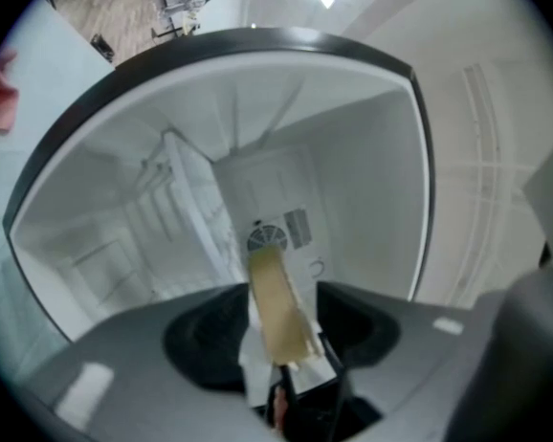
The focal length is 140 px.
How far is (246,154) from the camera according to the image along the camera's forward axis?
224 mm

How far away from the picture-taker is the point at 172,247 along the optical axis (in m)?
0.243

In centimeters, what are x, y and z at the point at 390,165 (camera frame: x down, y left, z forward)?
(-5.5, -11.7, 11.7)

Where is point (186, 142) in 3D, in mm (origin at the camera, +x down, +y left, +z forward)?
(-61, 72, 94)

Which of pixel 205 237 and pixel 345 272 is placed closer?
pixel 205 237

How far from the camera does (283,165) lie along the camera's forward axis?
259mm

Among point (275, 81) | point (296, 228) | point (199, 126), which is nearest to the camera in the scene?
point (275, 81)

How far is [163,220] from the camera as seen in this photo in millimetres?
227

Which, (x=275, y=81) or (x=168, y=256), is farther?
(x=168, y=256)

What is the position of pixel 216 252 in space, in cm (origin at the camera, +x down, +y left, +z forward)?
(2.2, 4.2, 9.8)

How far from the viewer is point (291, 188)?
274mm

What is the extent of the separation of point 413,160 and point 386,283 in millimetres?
184

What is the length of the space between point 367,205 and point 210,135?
0.195 meters

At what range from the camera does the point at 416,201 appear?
0.351 ft

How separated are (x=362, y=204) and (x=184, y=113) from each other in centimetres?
21.0

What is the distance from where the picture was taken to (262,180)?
0.258m

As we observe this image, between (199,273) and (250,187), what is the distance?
7.91 inches

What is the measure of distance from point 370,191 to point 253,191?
19.1cm

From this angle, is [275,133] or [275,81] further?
[275,133]

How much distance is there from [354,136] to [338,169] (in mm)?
61

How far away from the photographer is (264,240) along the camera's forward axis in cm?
27.6

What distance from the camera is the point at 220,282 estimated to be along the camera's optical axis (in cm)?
28.7

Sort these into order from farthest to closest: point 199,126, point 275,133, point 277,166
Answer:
point 277,166 → point 275,133 → point 199,126
